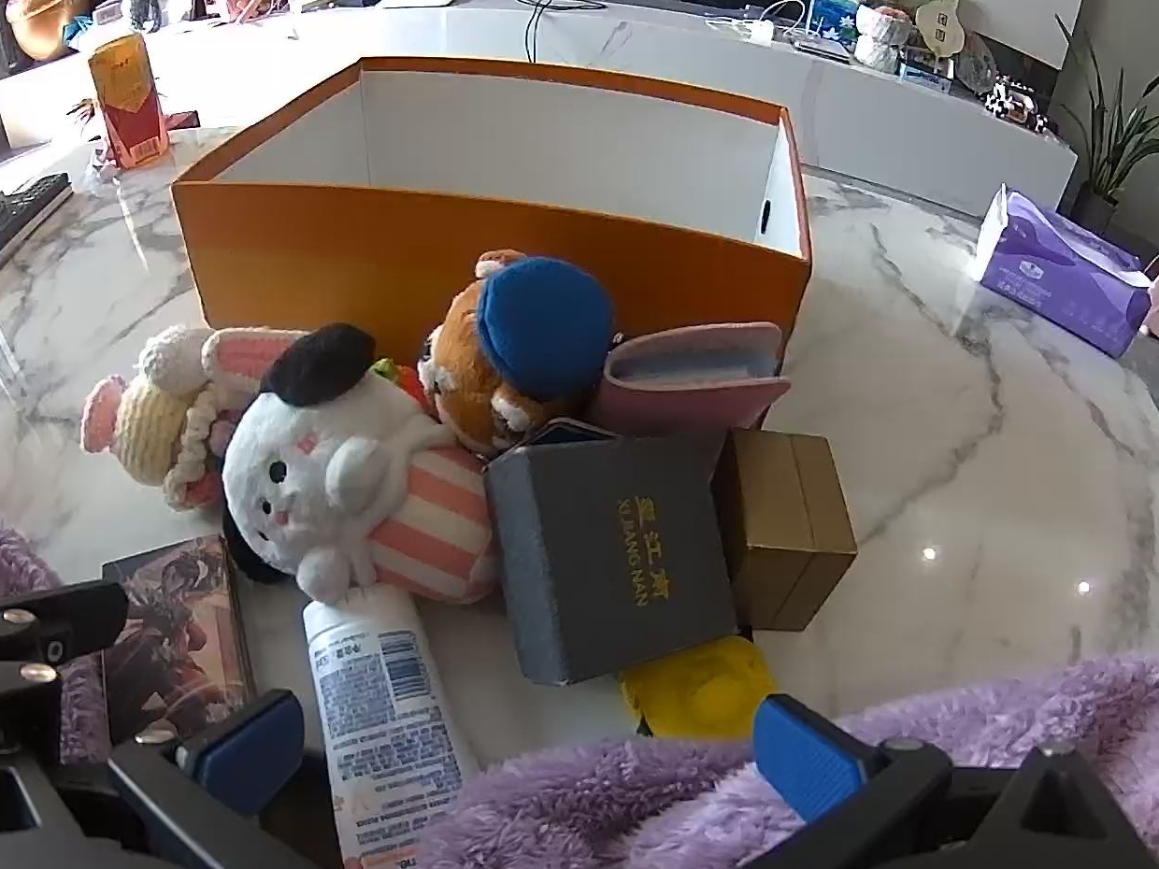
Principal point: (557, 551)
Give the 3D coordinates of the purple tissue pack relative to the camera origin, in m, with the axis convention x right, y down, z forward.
0.392, -0.214, 0.414

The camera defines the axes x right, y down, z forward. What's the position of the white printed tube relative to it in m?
-0.045, 0.073, 0.212

